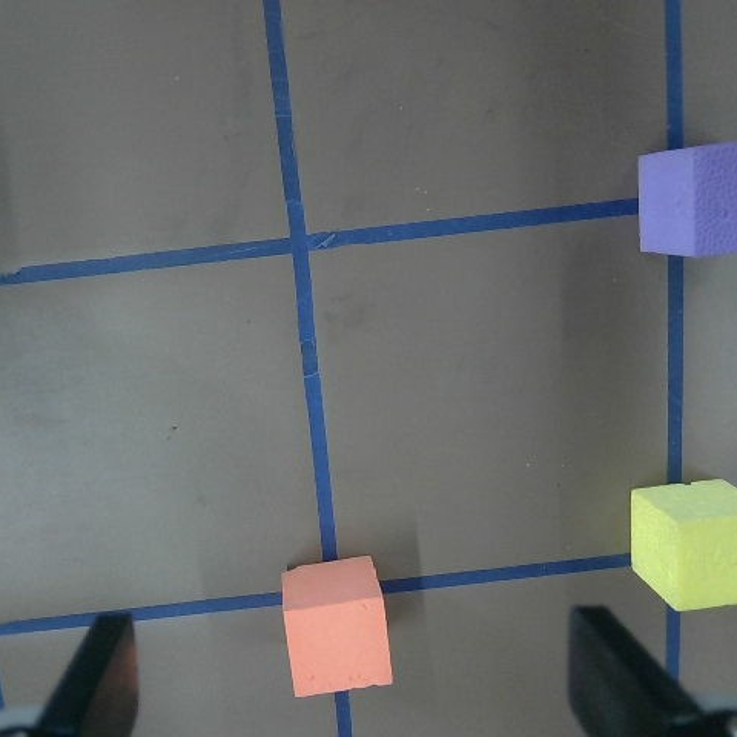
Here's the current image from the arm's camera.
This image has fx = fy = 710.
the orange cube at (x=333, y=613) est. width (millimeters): 62
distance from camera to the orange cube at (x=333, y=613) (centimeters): 43.3
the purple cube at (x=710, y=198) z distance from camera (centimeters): 38.4
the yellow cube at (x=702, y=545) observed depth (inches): 16.9
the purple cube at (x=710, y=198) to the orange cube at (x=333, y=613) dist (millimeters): 317
